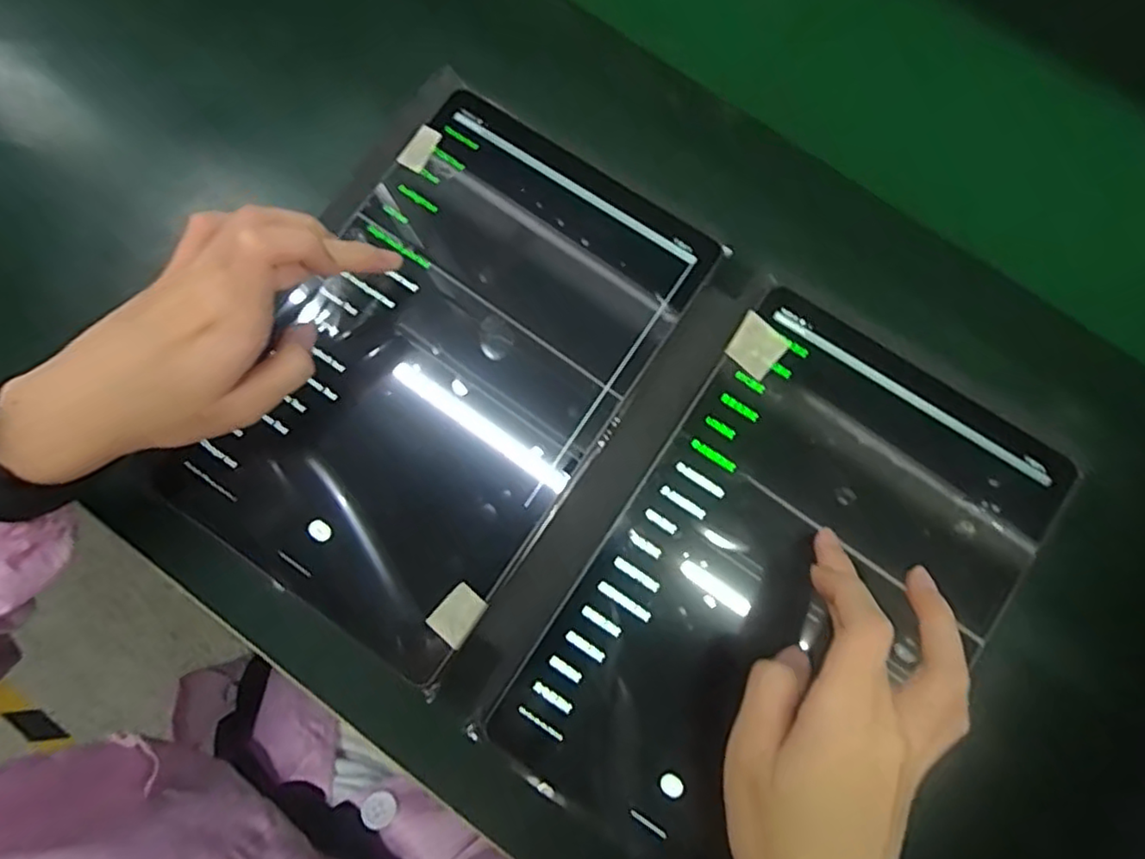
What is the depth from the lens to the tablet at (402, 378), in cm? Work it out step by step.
Edge pixels: (573, 155), (289, 591)
Actual size across the view ≈ 25.6 cm
Apparent size = sqrt((573 - 289)^2 + (591 - 155)^2) = 520 px
Focal length ≈ 660 px
Depth = focal length * actual size / apparent size = 660 * 25.6 / 520 = 32.5 cm
